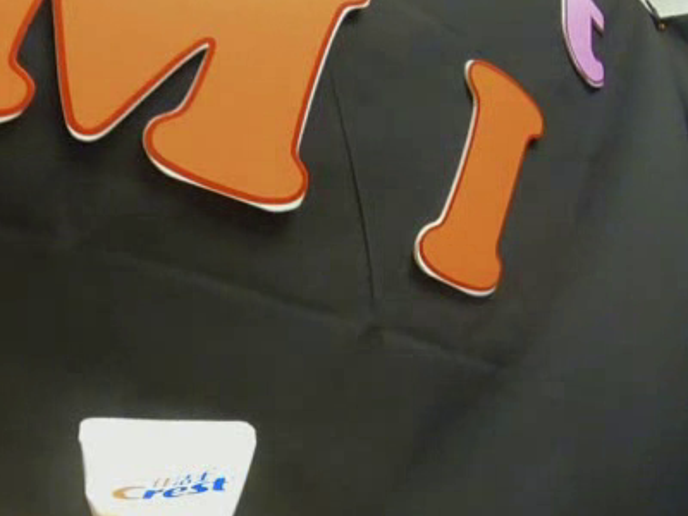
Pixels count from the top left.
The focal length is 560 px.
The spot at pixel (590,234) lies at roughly 77 cm from the camera.
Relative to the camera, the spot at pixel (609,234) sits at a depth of 78 cm.
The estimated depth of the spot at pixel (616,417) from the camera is 77 cm.
